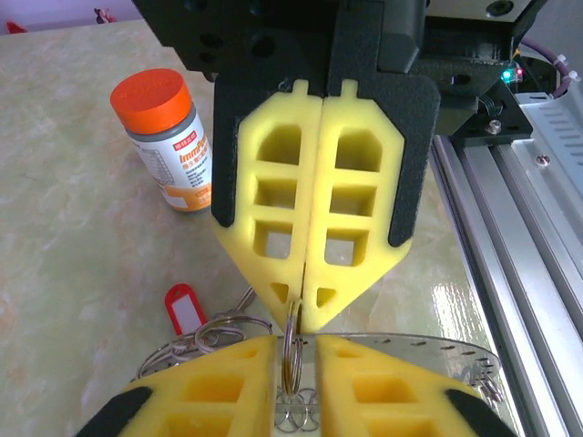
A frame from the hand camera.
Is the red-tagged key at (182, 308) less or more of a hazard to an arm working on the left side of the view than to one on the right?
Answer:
more
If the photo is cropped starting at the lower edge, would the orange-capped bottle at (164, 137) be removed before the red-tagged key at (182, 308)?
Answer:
no
